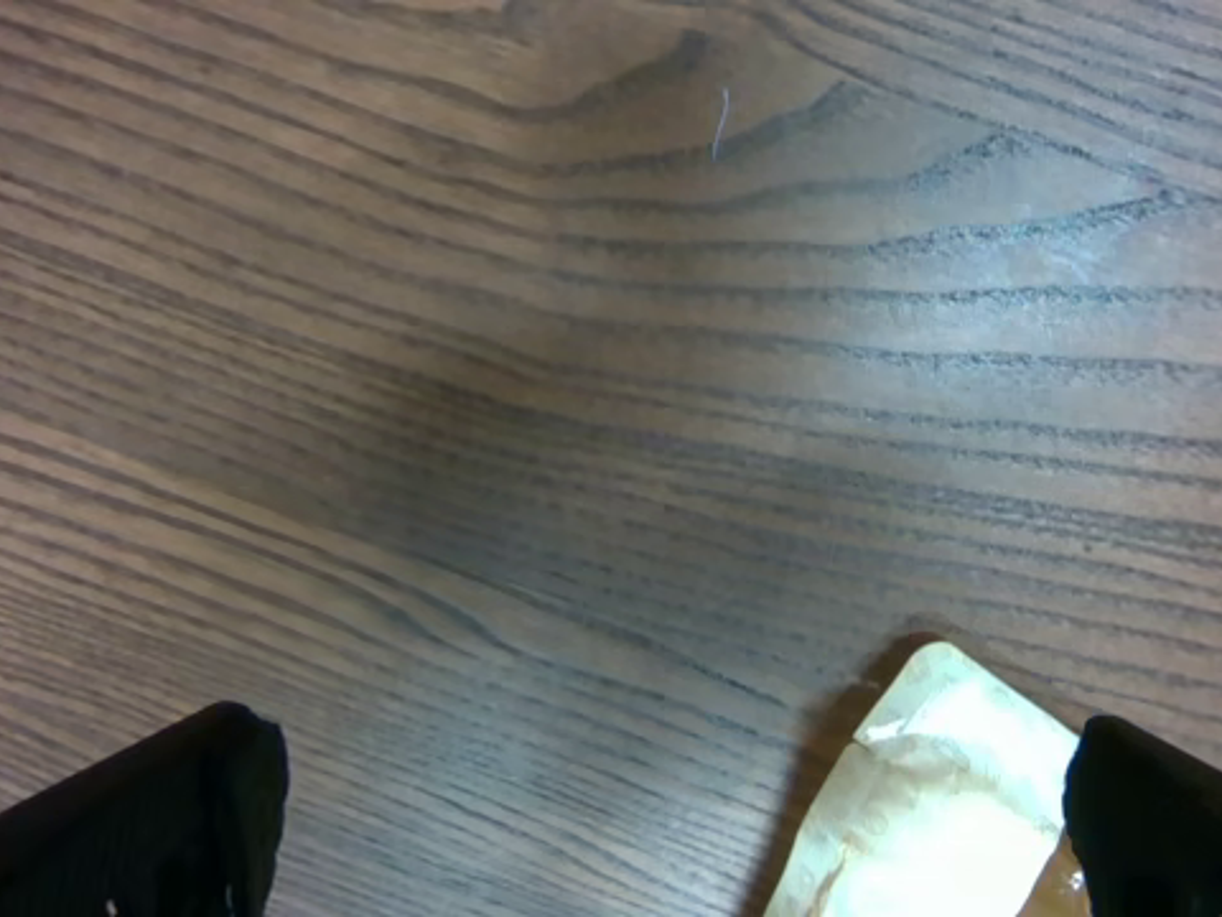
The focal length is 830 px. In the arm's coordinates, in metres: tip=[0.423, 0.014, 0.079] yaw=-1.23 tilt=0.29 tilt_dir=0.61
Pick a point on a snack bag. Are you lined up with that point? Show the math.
Snack bag: at (933, 790)
Going straight down, the gripper lands at: (693, 550)
Gap right in the image ≈ 0.050 m
Gap up in the image ≈ -0.045 m
Image right, in the arm's axes = (cos(yaw), sin(yaw)) = (cos(-1.23), sin(-1.23)) = (0.334, -0.942)
Image up, in the arm's axes = (-sin(yaw), cos(yaw)) = (0.942, 0.334)
Move = gap right × image right + gap up × image up = 0.050 × (0.334, -0.942) + (-0.045) × (0.942, 0.334) = (-0.026, -0.062) m
New position = tip + move = (0.423, 0.014) + (-0.026, -0.062) = (0.397, -0.048) m
Length of the move = √((-0.026)² + (-0.062)²) = 0.067 m
Lined up (within 0.02 m)? 0.067 ≥ 0.02, so no
